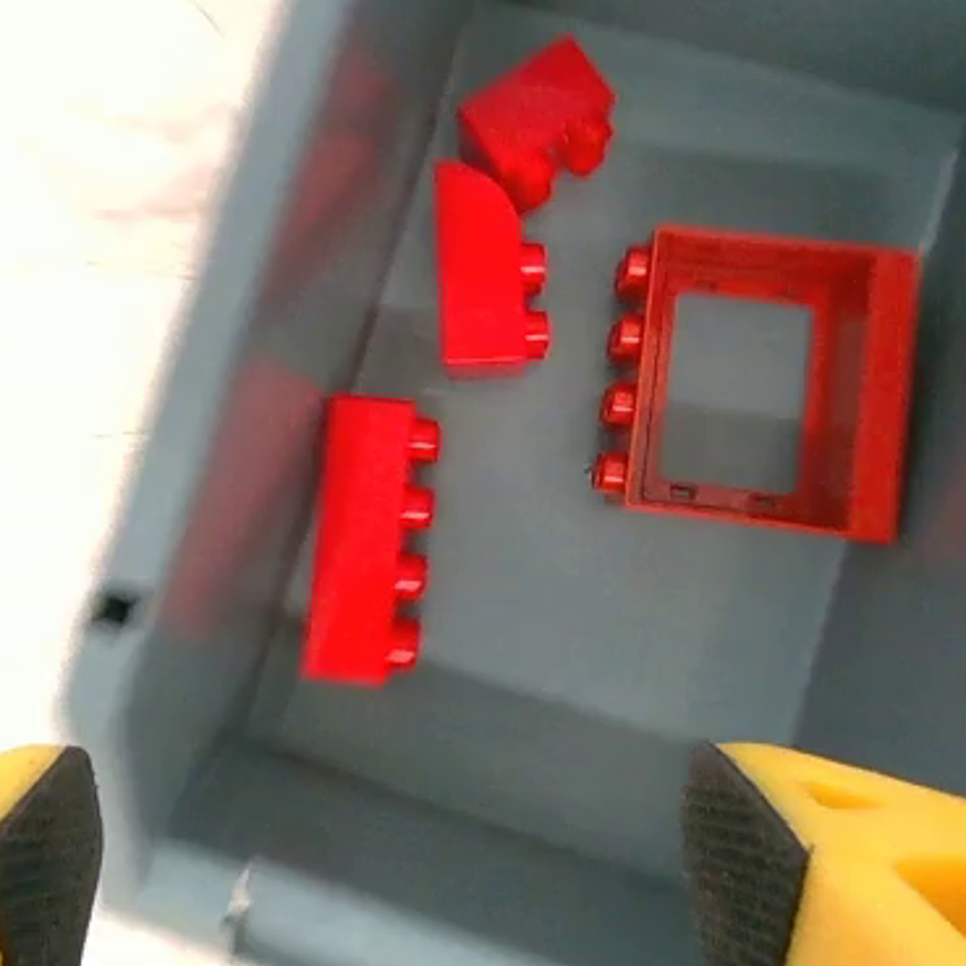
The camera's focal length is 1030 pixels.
The gripper is, relative to the grey bin seen at (909, 14) in this image, on the left.
To place the red lego seen at (357, 642) at the grey bin seen at (909, 14), the robot would have to move it horizontally to the right in the image.
Looking at the image, the grey bin seen at (909, 14) is positioned relative to the red lego seen at (357, 642) in this vertical direction: up.
